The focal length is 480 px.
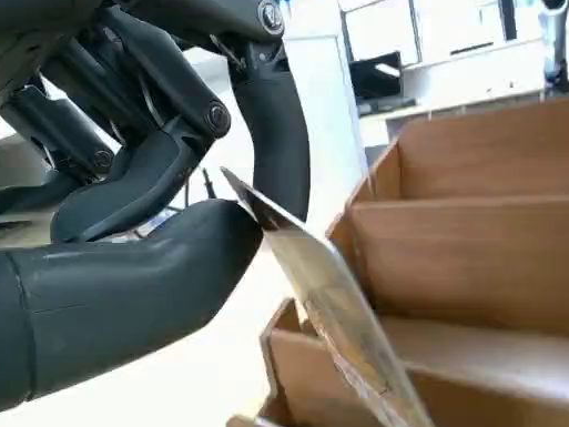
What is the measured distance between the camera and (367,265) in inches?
8.42

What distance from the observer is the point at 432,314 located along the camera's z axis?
203mm

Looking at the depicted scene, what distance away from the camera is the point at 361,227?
0.685 feet

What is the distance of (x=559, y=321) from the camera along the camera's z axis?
17.4 centimetres

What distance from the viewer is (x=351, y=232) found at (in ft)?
0.695

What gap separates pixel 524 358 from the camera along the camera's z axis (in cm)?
17.1

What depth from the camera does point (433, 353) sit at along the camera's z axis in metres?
0.186

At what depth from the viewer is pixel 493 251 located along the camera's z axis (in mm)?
179

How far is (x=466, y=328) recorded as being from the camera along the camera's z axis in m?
0.195
